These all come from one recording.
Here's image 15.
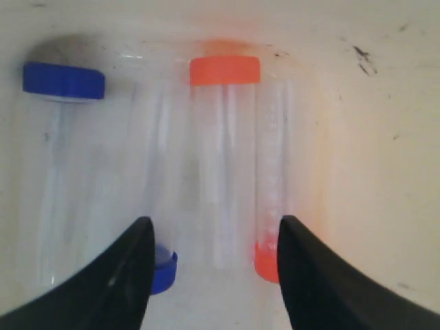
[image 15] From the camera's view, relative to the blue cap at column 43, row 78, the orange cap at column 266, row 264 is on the right.
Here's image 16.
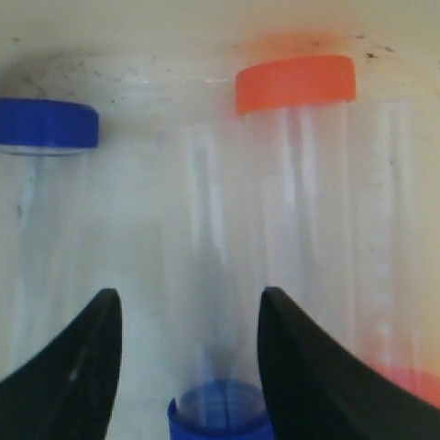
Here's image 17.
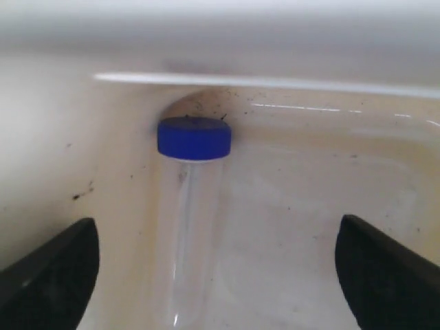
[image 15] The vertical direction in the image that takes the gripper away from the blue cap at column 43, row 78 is down.
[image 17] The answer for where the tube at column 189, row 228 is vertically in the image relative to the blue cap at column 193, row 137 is down.
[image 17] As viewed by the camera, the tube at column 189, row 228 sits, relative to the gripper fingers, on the left.
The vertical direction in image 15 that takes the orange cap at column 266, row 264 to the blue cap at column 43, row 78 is up.
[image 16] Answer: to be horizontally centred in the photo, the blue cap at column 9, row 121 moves right.
